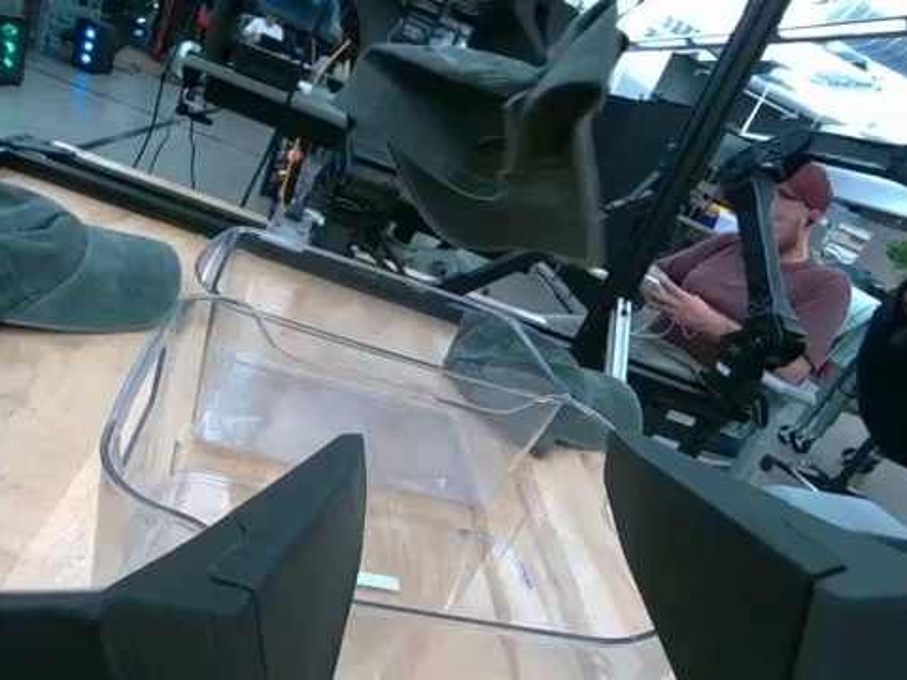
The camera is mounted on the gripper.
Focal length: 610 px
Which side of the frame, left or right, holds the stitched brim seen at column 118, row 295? left
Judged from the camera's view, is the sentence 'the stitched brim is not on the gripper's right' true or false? true
